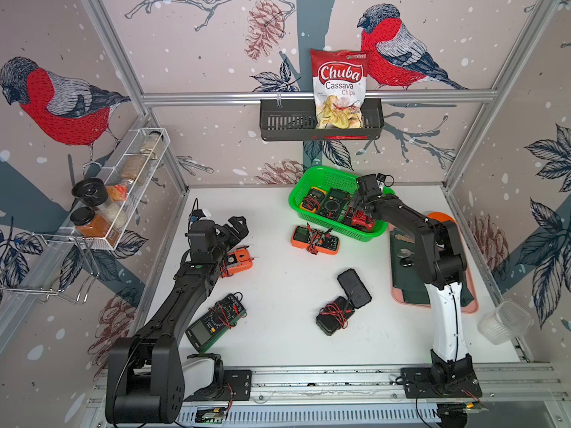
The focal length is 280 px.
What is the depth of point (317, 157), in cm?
119.2
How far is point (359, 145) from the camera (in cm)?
115.2
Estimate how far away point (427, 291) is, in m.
0.637
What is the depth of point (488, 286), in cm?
95.6
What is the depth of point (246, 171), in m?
1.231
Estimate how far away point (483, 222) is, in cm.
105.0
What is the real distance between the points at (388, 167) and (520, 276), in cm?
61.3
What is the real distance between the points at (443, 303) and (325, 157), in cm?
74.8
